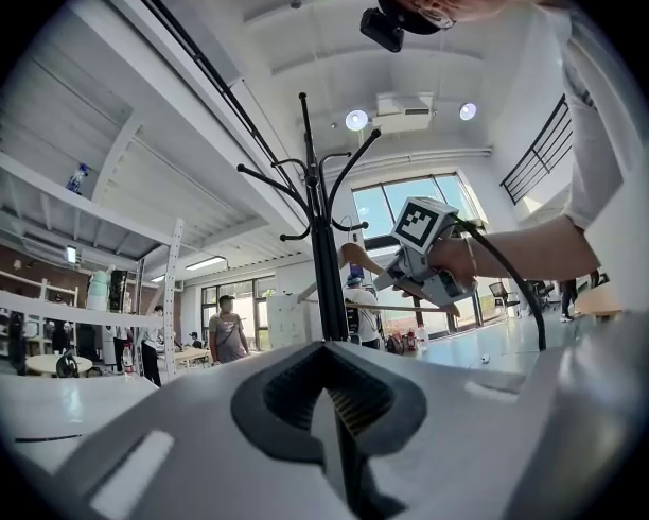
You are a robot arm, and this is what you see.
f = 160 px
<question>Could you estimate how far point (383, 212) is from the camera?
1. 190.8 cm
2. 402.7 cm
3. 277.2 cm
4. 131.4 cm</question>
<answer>2</answer>
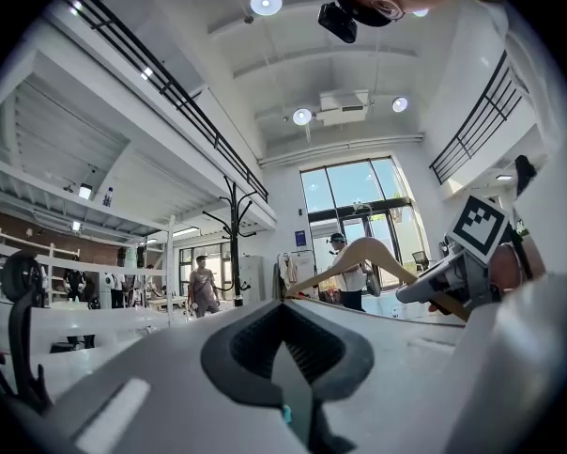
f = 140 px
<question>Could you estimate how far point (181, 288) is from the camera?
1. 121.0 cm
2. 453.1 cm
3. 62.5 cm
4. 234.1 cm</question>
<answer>2</answer>
